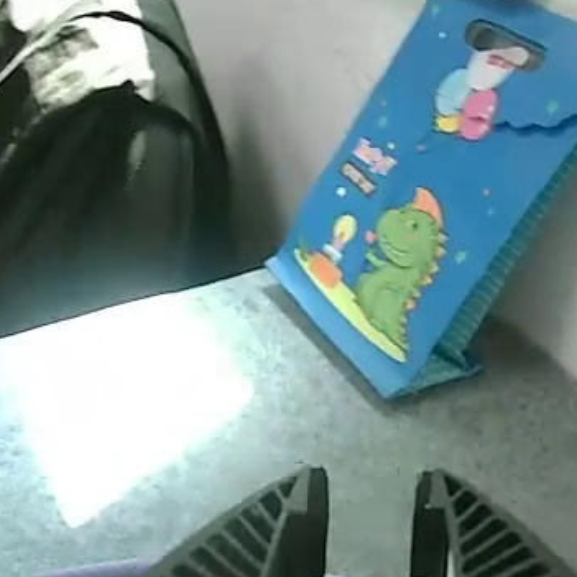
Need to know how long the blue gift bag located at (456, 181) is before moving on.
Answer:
27 centimetres
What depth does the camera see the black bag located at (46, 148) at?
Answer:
69 centimetres
